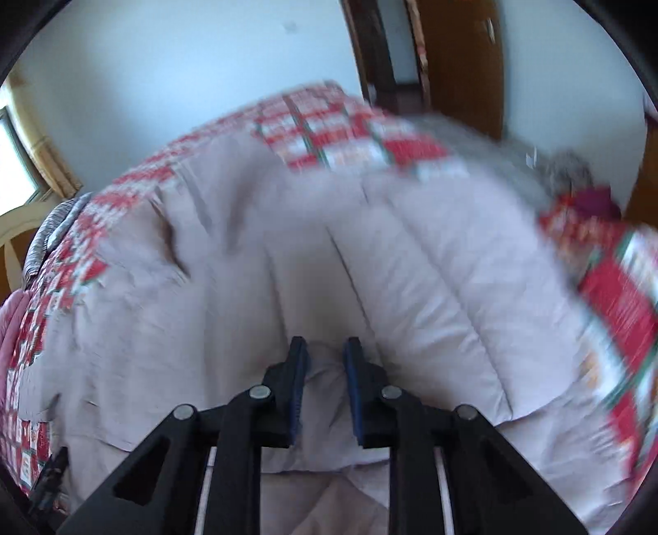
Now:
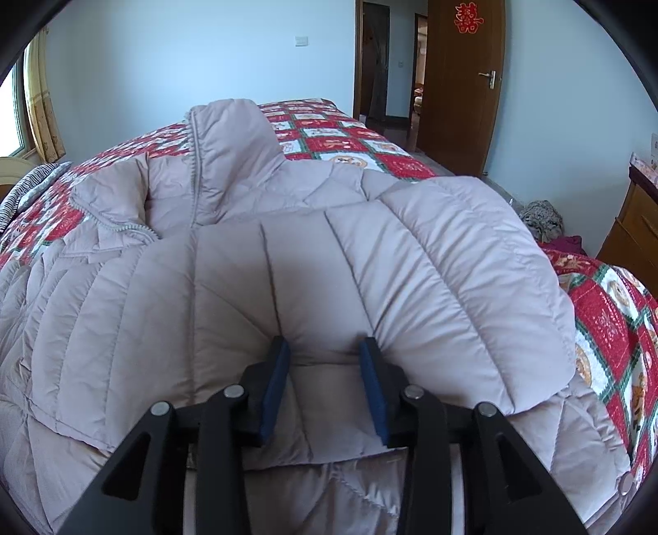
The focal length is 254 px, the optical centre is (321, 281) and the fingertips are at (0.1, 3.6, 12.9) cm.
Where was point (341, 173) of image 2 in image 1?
[341, 182]
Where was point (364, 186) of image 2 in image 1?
[365, 191]
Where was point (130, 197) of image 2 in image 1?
[152, 240]
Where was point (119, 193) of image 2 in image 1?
[141, 239]
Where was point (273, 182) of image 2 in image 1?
[278, 202]
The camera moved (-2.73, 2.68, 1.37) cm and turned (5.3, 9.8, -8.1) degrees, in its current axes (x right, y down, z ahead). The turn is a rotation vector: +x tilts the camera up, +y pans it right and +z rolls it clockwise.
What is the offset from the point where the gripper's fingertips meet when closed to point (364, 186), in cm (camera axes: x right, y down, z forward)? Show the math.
In image 1: (365, 191)
Lens distortion: small
With the camera's turn undone = (365, 191) rotated by (-5.3, -9.8, 8.1) degrees = (331, 222)
Disparity in y = 222 - 186 = 36 px
Pixels from centre = 222 - 281 = -59 px
Depth = (focal length * move down - pixels from centre * move ahead) / disparity = (254 * 2.68 - (-59) * 1.37) / 36 = (680.72 - (-80.83)) / 36 = 761.55 / 36 = 21.2 cm
Right of the camera ~ 3.9 cm
Down from the camera ~ -8.4 cm
From the fingertips = (right, down, depth) - fingertips = (3.9, -8.4, 21.2) - (0.1, 3.6, 12.9) = (3.8, -12.0, 8.3) cm
Between the fingers? no
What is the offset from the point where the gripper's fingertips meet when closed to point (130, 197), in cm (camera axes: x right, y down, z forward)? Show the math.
In image 1: (152, 240)
Lens distortion: too large to triangulate
Depth by eye ~ 18.2 cm
Right of the camera ~ -18.2 cm
Down from the camera ~ -8.0 cm
From the fingertips = (right, down, depth) - fingertips = (-18.2, -8.0, 18.2) - (0.1, 3.6, 12.9) = (-18.3, -11.6, 5.3) cm
Between the fingers? no
